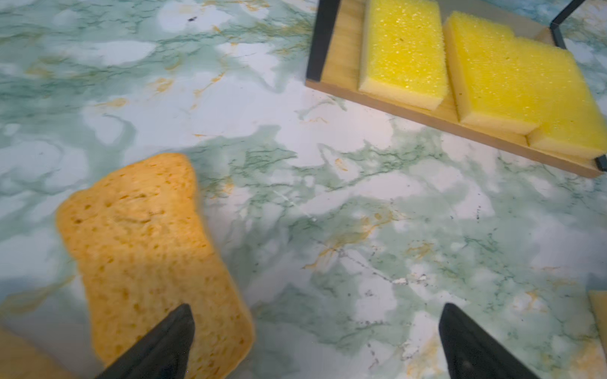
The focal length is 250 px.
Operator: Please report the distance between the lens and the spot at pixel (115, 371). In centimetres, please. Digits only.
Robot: 6.9
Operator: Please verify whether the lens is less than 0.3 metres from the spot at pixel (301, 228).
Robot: Yes
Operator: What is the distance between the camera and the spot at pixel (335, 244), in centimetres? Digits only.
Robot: 17.4
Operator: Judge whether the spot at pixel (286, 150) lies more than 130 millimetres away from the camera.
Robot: Yes
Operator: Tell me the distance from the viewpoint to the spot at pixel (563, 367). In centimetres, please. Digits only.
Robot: 16.9
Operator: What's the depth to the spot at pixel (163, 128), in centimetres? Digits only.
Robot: 18.2
